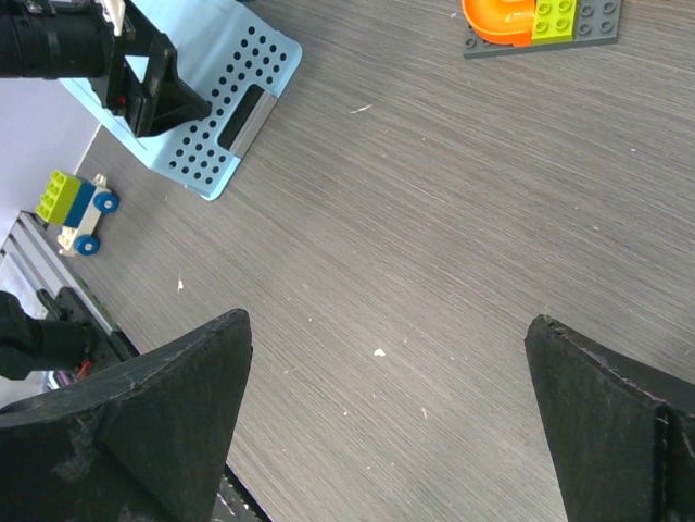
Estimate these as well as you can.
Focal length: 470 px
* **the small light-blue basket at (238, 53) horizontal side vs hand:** left
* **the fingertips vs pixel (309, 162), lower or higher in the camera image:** lower
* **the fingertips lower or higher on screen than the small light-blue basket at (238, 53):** lower
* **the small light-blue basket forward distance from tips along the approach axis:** 398 millimeters
